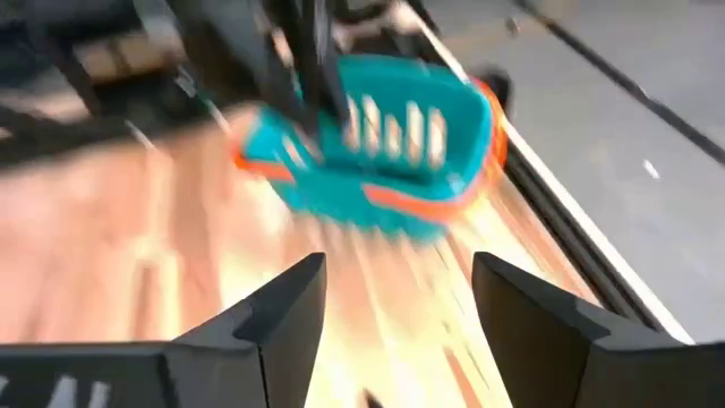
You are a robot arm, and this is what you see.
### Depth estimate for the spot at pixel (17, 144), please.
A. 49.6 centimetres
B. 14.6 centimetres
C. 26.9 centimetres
A

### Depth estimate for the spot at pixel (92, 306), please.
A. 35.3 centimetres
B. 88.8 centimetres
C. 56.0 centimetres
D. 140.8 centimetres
A

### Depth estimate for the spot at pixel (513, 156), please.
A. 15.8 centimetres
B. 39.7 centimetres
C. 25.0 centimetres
B

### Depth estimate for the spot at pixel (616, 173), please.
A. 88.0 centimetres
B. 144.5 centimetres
B

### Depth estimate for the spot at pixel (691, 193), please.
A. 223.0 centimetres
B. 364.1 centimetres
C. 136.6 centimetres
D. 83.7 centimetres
C

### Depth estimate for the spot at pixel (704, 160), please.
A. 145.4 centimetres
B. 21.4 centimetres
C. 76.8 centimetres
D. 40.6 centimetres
A

